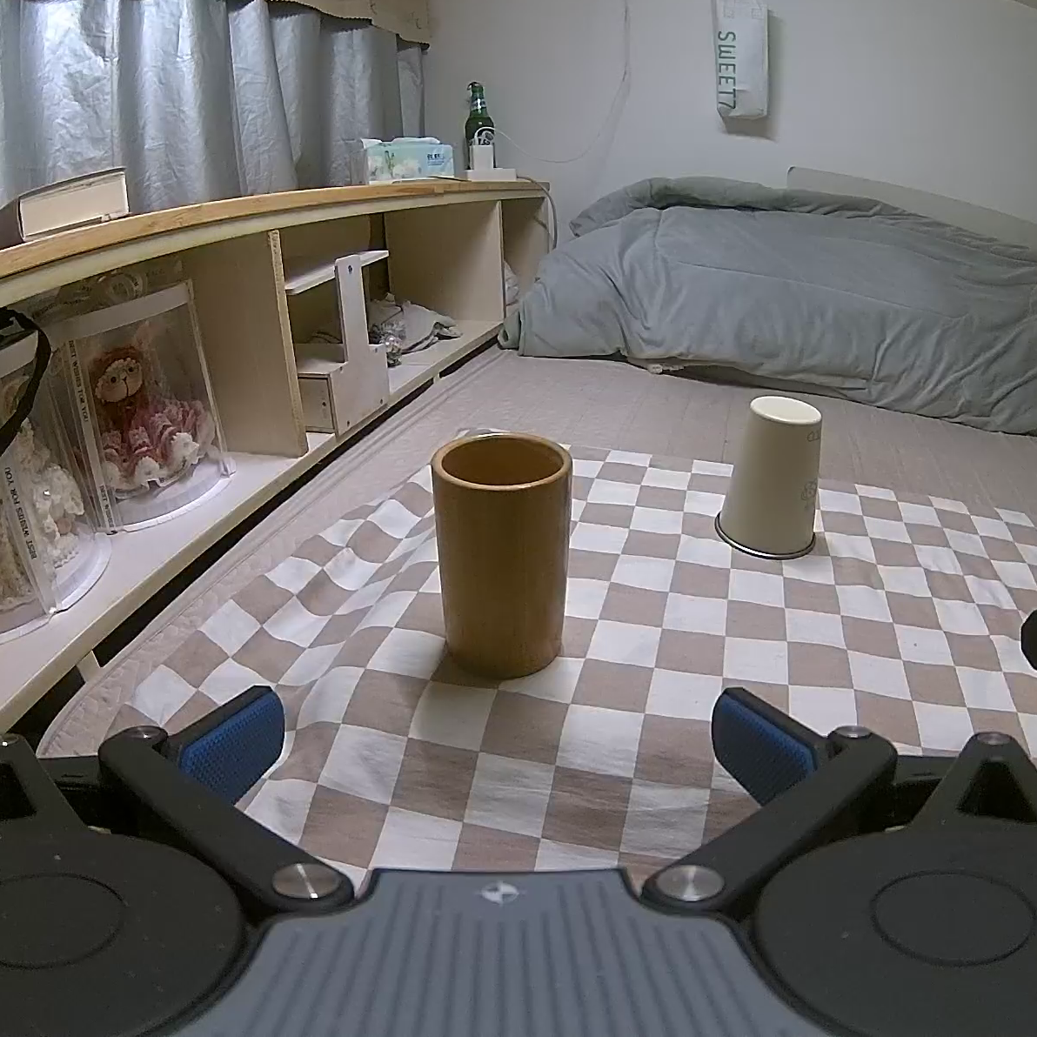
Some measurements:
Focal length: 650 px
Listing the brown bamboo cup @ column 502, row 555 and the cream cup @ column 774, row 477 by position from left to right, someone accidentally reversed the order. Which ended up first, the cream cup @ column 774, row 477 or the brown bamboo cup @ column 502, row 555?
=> The cream cup.
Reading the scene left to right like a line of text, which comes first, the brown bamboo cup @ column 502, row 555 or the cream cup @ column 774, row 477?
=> The brown bamboo cup.
